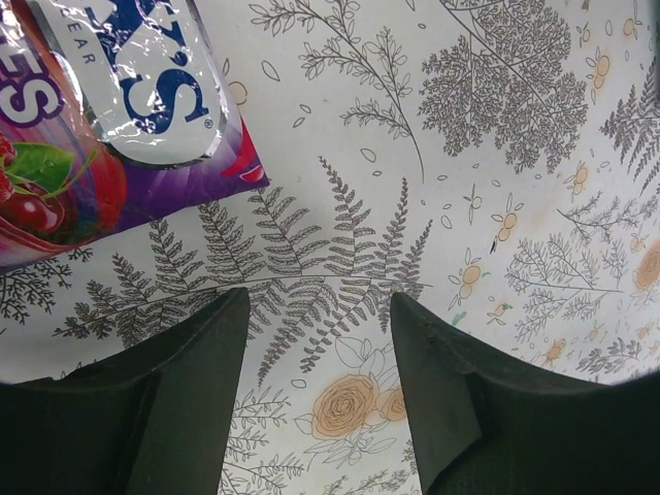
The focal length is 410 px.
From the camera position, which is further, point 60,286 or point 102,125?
point 60,286

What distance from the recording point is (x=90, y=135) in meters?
0.096

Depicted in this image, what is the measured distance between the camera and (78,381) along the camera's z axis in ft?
0.219

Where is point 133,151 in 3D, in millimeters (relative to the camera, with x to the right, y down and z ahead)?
(-48, -26, 103)

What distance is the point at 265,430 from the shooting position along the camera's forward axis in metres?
0.191

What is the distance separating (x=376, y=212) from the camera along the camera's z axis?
0.583 ft

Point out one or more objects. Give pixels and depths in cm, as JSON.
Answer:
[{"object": "magenta-purple candy bag", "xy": [94, 124], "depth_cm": 9.5}]

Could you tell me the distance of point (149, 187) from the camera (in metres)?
0.112

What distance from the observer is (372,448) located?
23.4 centimetres

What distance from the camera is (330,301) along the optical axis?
18.3 cm

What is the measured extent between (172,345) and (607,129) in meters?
0.266

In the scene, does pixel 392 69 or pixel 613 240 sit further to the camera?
pixel 613 240

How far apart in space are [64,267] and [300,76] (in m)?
0.101

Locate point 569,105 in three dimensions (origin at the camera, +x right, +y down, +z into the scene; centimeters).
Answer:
(13.2, -7.8, 21.3)

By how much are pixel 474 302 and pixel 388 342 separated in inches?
2.40

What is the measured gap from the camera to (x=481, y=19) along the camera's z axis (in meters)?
0.169

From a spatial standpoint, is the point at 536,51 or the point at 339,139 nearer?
the point at 339,139

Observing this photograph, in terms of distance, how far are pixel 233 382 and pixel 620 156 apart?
0.269 m
